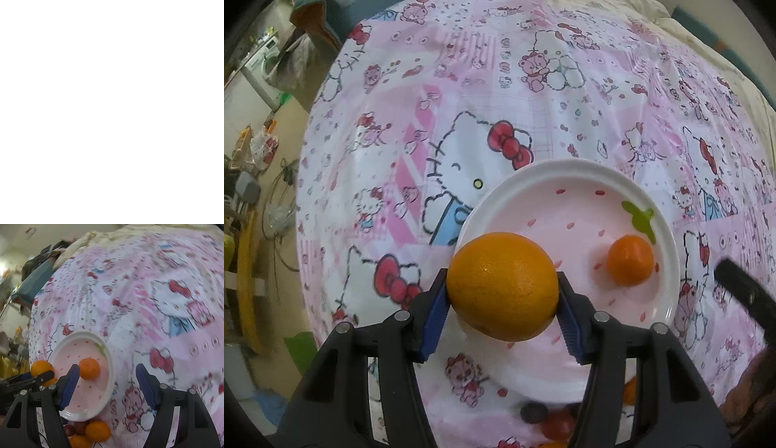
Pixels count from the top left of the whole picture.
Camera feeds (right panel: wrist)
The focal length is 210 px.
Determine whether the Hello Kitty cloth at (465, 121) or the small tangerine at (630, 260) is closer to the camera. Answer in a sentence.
Weighing the Hello Kitty cloth at (465, 121) against the small tangerine at (630, 260) for camera distance, the nearer is the small tangerine.
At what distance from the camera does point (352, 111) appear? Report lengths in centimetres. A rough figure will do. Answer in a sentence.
The estimated depth of point (352, 111) from the camera is 19 cm.
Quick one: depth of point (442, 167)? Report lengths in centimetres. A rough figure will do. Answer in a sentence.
The camera sees point (442, 167) at a depth of 17 cm.
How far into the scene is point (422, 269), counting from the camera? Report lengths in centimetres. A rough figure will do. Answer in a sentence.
The range from the camera to point (422, 269) is 15 cm.
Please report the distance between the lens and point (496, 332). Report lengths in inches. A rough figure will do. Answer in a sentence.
Point (496, 332) has a depth from the camera of 3 in.
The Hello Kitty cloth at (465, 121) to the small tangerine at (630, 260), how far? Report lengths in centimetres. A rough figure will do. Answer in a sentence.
The distance of the Hello Kitty cloth at (465, 121) from the small tangerine at (630, 260) is about 19 cm.
